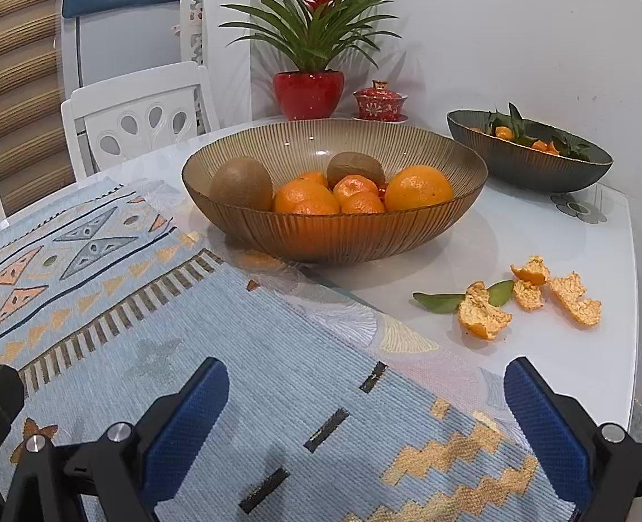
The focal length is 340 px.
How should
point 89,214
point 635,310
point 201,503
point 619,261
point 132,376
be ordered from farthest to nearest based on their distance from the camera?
point 89,214 > point 619,261 > point 635,310 > point 132,376 > point 201,503

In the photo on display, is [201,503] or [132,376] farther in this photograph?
[132,376]

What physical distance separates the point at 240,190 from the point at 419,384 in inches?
7.16

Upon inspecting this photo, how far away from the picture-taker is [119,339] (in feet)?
0.635

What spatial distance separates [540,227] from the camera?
1.077ft

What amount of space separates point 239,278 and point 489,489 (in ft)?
0.643

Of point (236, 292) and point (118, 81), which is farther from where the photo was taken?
point (118, 81)

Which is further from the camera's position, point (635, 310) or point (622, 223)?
point (622, 223)

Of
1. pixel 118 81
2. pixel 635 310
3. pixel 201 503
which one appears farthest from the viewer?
pixel 118 81

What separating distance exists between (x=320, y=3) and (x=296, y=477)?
768 mm

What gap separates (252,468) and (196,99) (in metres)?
0.813

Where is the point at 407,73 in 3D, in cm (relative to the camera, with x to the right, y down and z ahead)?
(17.6, -40.6, 64.9)

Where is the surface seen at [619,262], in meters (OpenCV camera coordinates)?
(0.315, 0.001, 0.265)

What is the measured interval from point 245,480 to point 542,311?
22.9 centimetres

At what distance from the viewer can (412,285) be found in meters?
0.253

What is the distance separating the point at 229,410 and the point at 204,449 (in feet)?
0.081

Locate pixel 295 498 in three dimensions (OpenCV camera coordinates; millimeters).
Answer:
(-13, 96, 116)

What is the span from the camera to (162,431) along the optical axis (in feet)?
0.229

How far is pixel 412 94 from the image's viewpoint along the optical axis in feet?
2.177

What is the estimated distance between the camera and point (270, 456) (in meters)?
0.133

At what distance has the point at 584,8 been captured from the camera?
1.094 feet

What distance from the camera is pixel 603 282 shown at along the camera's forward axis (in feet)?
0.790

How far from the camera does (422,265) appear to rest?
0.275 metres
